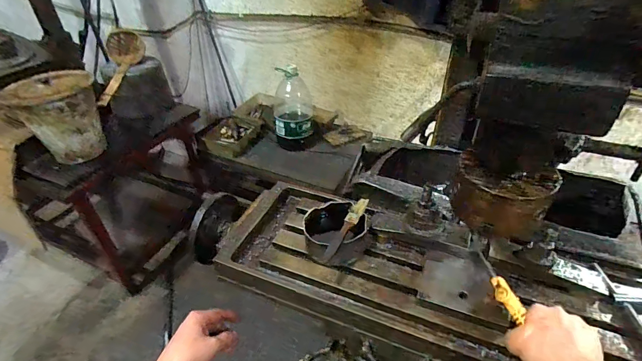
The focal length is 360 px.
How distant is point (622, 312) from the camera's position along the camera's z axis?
20.27 inches

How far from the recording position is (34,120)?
1.062 metres

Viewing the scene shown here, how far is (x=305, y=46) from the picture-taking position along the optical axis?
1826mm

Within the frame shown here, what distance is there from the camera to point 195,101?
2134 millimetres

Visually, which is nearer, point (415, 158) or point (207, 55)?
point (415, 158)

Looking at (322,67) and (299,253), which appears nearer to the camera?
(299,253)

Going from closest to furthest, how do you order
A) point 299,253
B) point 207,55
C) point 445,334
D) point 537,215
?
point 537,215, point 445,334, point 299,253, point 207,55

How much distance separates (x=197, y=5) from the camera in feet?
6.297

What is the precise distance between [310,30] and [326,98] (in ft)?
1.141

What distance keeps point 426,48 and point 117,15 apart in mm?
1769

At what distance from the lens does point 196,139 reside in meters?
1.702

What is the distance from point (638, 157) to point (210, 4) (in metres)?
2.011

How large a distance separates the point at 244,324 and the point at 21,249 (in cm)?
116.6

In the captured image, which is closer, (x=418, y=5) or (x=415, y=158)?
(x=415, y=158)

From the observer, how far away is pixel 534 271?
578 mm

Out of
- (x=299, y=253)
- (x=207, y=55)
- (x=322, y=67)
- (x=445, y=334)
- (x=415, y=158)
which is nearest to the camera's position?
(x=445, y=334)

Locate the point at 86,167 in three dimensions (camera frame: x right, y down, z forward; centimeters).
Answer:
(-83.6, -4.5, 126.7)

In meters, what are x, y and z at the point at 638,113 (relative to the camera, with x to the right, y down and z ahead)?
(1.197, -0.251, 1.338)

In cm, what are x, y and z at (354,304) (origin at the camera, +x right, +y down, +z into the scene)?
(5.4, 19.8, 56.5)

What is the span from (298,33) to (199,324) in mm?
1666

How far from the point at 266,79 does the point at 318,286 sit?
176.6cm

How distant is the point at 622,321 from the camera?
1.660 ft

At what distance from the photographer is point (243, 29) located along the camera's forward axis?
6.533 feet
